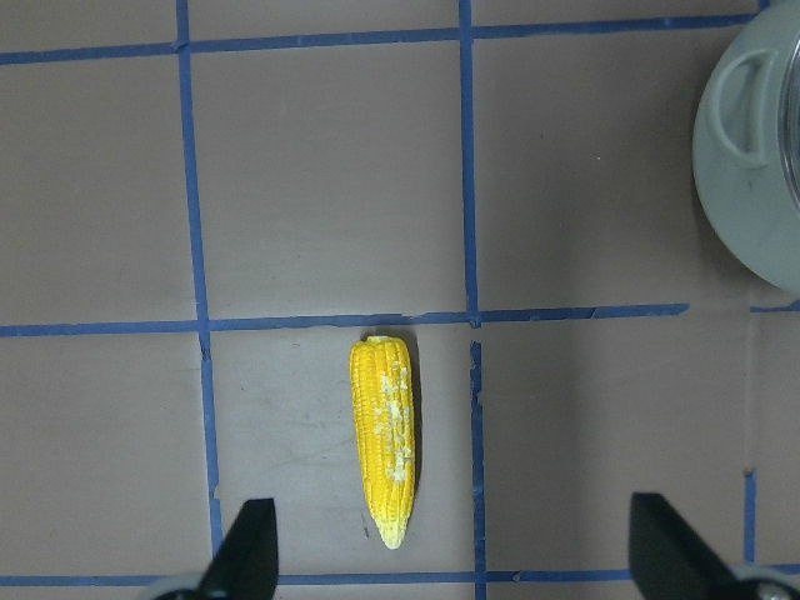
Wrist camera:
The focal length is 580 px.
After turning the image a quarter turn clockwise, would the corn sit below or above the pot handle? Answer: above
Would cropping away the left half of this picture keep the pot handle in view? Answer: yes
With scissors working up from the picture's bottom, which of the corn or the pot handle do they reach first? Answer: the corn
If a banner gradually covered the image from the bottom up, which of the corn or the pot handle would be hidden first? Answer: the corn
